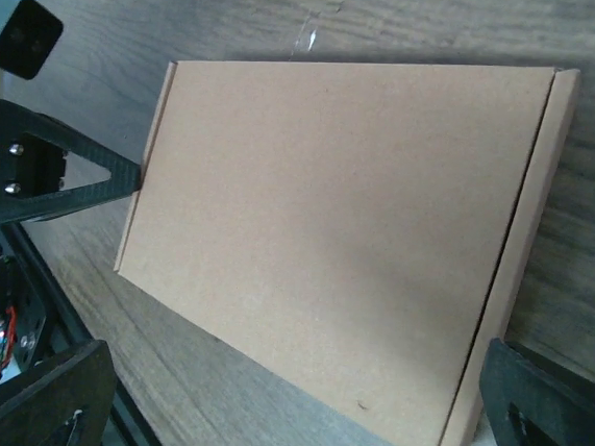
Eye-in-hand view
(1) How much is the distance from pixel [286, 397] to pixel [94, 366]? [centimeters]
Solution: 13.1 cm
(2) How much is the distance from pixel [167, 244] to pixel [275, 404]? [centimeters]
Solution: 10.2 cm
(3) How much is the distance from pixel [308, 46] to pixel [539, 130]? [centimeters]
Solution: 14.0 cm
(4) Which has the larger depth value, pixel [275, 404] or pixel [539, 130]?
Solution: Pixel [275, 404]
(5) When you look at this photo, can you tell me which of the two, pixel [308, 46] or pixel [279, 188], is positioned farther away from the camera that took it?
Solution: Pixel [308, 46]
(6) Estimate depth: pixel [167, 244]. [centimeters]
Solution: 22.1 cm
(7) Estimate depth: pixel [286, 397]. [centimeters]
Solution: 20.3 cm
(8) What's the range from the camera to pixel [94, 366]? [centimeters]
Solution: 9.1 cm
